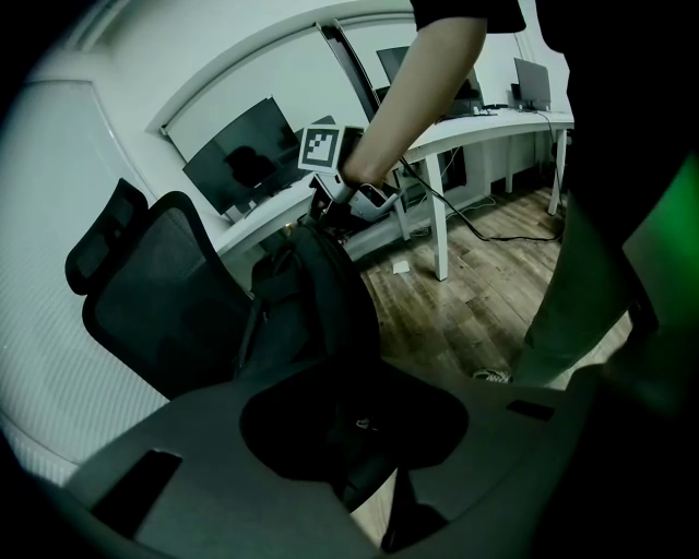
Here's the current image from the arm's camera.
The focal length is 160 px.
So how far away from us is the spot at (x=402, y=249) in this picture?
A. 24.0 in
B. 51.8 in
B. 51.8 in
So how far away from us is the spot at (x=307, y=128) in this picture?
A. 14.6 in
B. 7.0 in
B. 7.0 in
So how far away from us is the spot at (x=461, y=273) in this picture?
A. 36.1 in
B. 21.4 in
A. 36.1 in
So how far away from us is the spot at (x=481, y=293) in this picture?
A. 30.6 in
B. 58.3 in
A. 30.6 in
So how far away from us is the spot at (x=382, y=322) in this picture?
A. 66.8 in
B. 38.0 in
B. 38.0 in
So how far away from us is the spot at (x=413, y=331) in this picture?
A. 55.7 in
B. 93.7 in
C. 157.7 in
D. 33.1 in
D. 33.1 in
